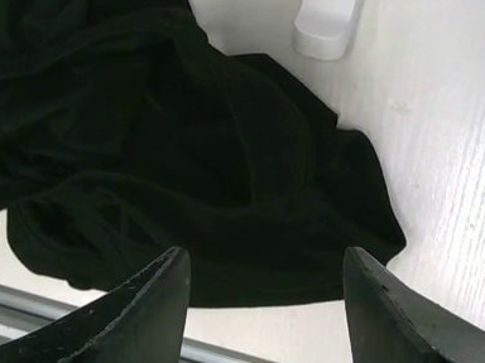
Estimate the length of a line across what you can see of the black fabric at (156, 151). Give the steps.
True span ≈ 18.9 cm
Endpoints: (42, 272), (248, 55)
Apparent span = sqrt((248 - 42)^2 + (272 - 55)^2) = 299 px
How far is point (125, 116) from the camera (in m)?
0.25
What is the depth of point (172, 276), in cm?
12.0
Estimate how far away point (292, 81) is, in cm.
28.5
